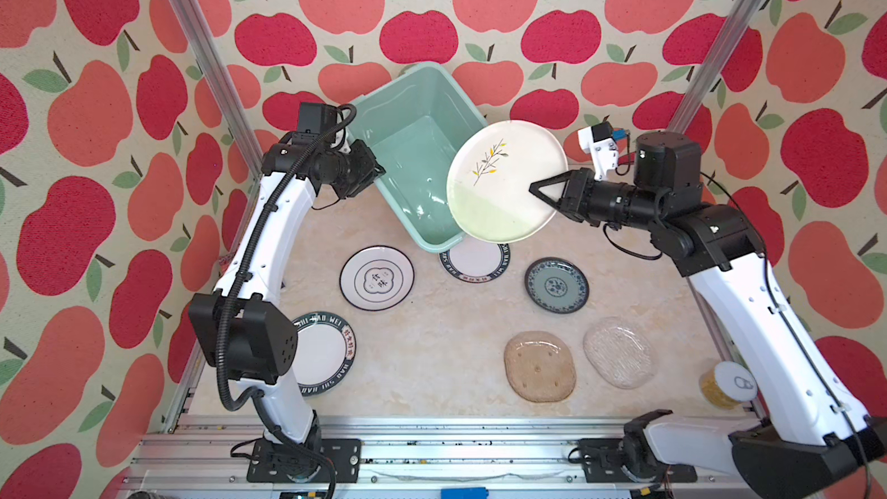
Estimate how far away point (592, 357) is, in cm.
87.8
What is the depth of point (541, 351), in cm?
88.8
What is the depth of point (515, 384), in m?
0.840
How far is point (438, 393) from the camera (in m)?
0.834
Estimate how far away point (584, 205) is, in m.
0.566
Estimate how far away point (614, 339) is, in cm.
90.3
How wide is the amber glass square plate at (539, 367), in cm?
14.9
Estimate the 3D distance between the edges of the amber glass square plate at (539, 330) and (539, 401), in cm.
14.1
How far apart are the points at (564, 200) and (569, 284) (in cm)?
47.7
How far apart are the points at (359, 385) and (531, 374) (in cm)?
35.8
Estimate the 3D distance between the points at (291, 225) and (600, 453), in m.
0.689
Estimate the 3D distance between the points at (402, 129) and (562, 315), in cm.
58.4
